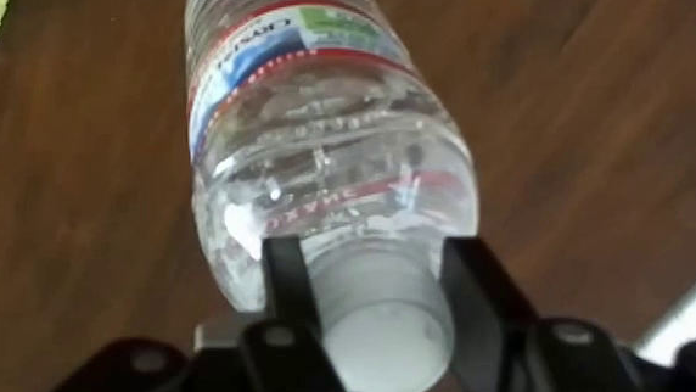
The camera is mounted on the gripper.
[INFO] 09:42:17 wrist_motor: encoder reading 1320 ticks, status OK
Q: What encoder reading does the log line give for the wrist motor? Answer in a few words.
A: 1320 ticks
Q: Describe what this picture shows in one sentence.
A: A clear plastic water bottle with a white cap lies on a dark brown wooden surface, with its cap between the black fingers of a gripper.
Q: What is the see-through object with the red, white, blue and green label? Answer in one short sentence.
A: It is a plastic water bottle.
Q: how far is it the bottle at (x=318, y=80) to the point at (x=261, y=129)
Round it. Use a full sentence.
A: The real-world distance between the bottle at (x=318, y=80) and the point at (x=261, y=129) is approximately 2 cm.
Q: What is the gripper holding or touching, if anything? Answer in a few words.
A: The bottle's cap end, it appears
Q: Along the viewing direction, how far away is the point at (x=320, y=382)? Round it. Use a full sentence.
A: The depth at the point at (x=320, y=382) is 12 cm.
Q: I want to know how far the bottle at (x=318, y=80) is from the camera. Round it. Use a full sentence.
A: The depth at the bottle at (x=318, y=80) is 20 cm.
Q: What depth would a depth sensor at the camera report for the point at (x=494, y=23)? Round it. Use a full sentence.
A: The depth of the point at (x=494, y=23) is 63 cm.
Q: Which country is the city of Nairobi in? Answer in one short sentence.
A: Nairobi is in Kenya.
